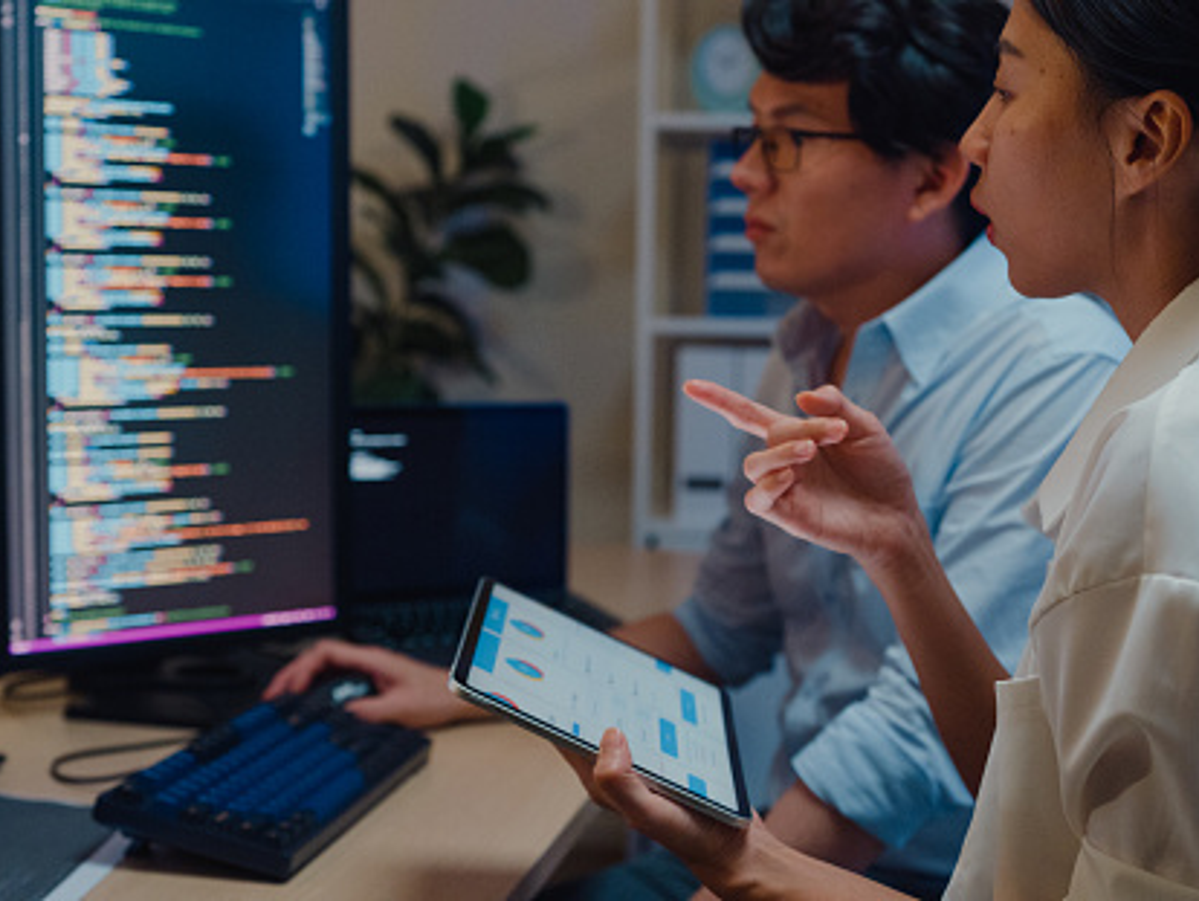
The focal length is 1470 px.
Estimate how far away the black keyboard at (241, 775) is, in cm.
106.7
